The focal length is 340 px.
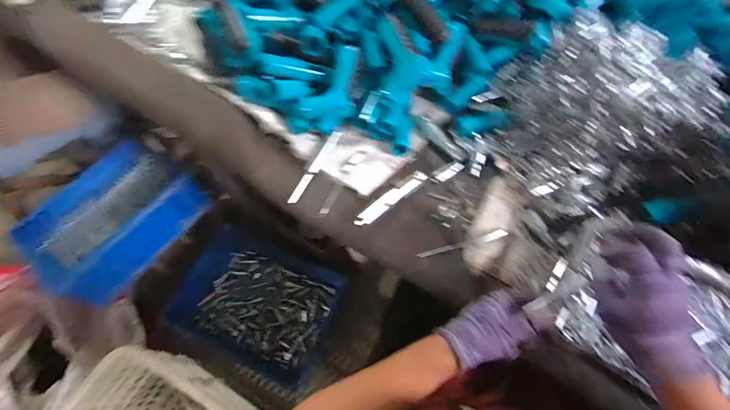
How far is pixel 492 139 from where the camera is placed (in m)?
0.556

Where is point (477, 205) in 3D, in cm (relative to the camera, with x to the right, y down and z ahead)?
(17.4, 0.1, 52.2)

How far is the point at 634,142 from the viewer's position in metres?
0.507

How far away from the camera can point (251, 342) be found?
93.2 cm

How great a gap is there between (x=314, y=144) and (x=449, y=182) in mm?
226

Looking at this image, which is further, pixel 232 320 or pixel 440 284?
pixel 232 320

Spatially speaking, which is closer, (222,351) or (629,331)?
(629,331)

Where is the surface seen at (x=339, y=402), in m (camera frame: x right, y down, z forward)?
(-0.027, 0.211, 0.360)

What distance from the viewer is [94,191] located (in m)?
0.819

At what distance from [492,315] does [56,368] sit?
0.966 m

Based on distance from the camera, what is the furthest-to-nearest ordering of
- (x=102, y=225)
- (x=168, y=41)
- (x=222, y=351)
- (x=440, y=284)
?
(x=222, y=351) → (x=102, y=225) → (x=168, y=41) → (x=440, y=284)

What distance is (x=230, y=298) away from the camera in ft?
3.185

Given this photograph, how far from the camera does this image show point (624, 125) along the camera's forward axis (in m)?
0.513

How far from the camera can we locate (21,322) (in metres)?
0.760

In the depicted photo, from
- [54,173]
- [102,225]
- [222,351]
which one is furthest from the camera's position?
[54,173]

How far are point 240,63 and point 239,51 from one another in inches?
0.75

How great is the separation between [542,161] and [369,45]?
329mm

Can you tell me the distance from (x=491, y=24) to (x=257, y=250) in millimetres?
904

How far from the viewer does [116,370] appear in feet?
2.145

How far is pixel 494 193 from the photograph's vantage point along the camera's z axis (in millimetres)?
532

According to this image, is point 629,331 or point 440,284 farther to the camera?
point 440,284

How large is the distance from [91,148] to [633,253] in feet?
5.058

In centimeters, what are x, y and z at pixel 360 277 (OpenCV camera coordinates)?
(-1.4, 21.0, 97.7)
